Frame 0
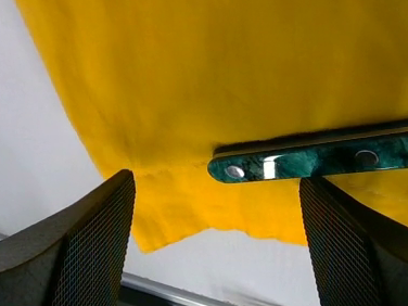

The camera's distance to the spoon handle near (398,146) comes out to 0.11 m.
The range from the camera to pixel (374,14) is 0.09 m.
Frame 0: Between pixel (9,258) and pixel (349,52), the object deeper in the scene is pixel (349,52).
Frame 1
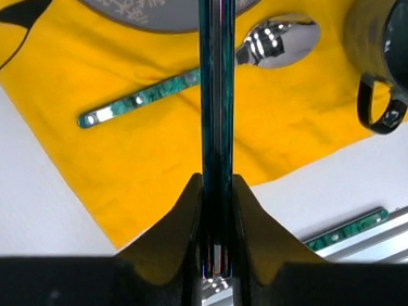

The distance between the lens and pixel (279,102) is 0.37 m.
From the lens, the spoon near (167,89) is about 0.35 m away.
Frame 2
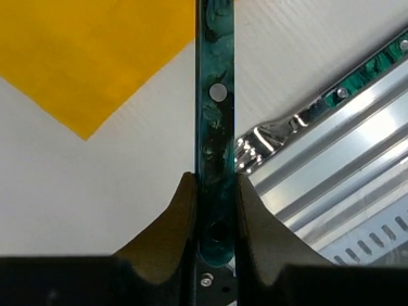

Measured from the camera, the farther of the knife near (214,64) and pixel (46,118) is pixel (46,118).
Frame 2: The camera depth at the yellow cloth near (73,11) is 0.24 m.
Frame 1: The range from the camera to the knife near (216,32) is 0.10 m.
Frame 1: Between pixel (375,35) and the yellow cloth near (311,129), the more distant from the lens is the yellow cloth near (311,129).
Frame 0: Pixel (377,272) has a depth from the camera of 0.08 m.
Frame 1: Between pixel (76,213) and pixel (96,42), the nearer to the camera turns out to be pixel (96,42).
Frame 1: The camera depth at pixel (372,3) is 0.30 m.
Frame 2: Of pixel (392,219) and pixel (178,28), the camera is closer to pixel (178,28).
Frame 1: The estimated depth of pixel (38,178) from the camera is 0.38 m.
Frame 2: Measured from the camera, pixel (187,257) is 0.08 m away.
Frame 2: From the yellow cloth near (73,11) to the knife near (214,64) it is 0.14 m.
